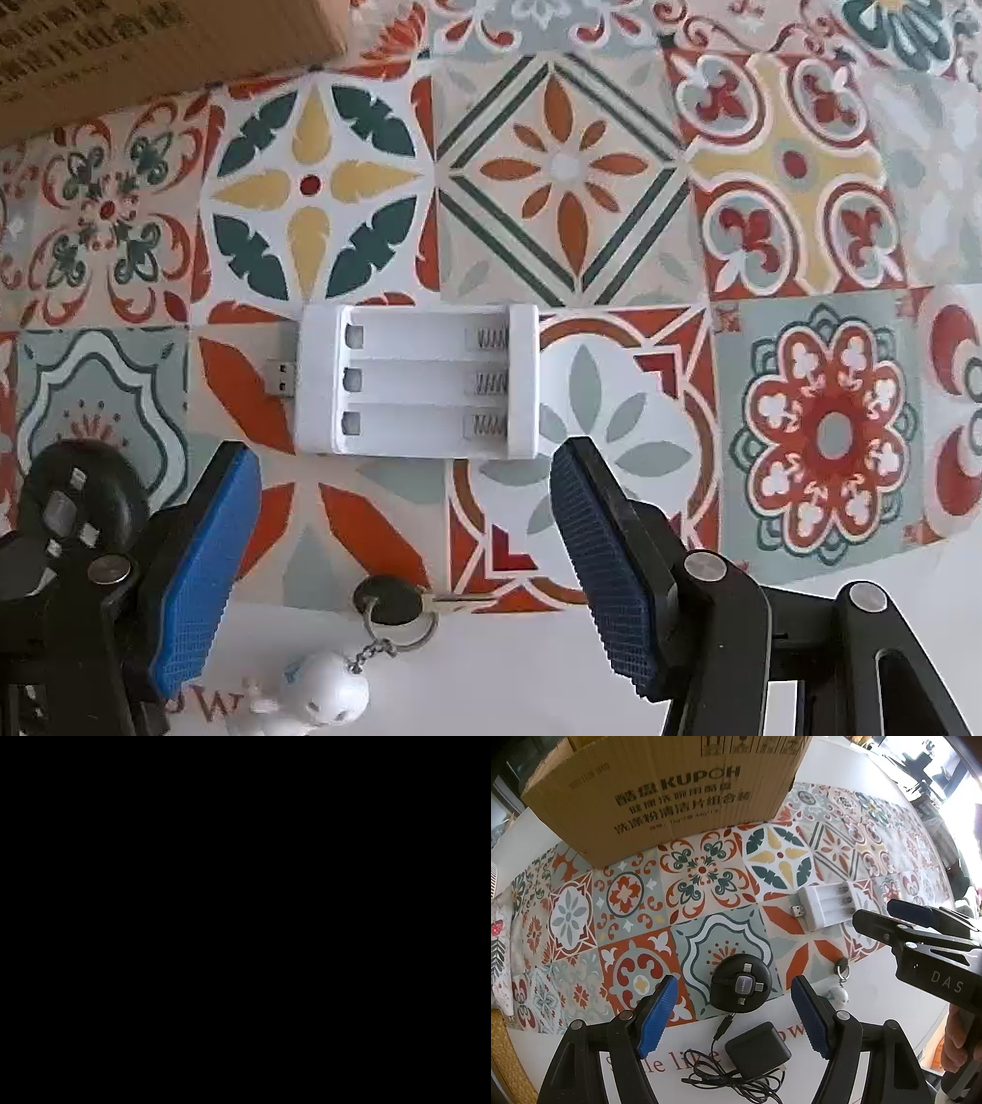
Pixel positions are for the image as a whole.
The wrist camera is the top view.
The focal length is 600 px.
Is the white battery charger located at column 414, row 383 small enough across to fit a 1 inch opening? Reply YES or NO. NO
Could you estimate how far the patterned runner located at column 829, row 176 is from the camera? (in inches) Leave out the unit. 7.0
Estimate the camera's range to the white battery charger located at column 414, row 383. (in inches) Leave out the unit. 7.3
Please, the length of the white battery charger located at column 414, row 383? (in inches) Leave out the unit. 2.9
